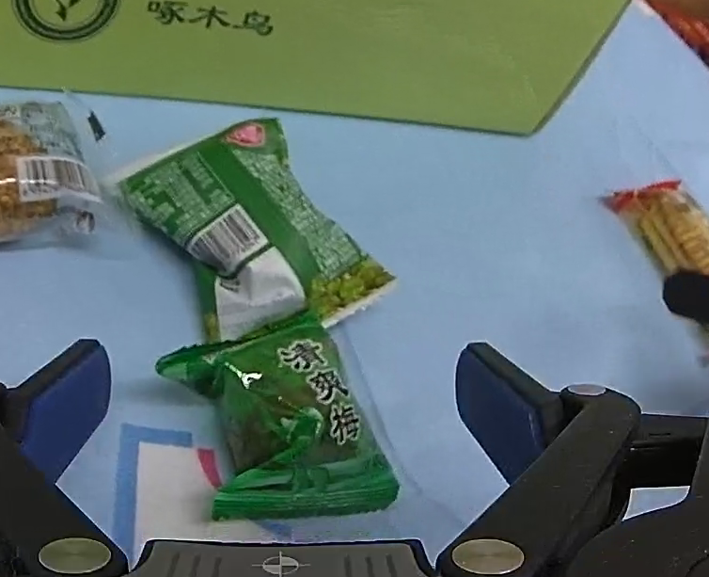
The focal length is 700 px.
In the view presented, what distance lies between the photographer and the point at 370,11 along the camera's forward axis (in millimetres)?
242

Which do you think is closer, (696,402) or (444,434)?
(444,434)

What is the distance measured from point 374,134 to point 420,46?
4.2 cm

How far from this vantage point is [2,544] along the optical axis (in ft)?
0.217

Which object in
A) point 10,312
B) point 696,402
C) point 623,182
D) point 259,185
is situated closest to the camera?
point 10,312

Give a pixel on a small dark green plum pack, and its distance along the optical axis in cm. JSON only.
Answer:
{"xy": [302, 425], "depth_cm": 16.2}

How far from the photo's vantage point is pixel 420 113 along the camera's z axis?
0.971 feet

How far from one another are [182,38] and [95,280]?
0.093 metres

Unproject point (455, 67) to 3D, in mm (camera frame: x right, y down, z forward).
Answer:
(43, -90, 277)

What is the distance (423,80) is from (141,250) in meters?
0.140

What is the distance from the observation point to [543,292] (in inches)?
10.58

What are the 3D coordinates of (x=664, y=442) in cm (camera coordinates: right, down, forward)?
(4.3, 2.2, 9.0)

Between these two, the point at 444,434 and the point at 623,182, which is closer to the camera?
the point at 444,434

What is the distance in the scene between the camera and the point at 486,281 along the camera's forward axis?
0.851 ft

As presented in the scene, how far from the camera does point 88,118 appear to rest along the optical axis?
22.6 cm

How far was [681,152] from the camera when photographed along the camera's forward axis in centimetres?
40.7

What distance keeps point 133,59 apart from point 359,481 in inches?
6.29

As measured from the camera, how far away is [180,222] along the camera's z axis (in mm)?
197

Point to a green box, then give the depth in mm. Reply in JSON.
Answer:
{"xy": [237, 40], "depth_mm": 235}
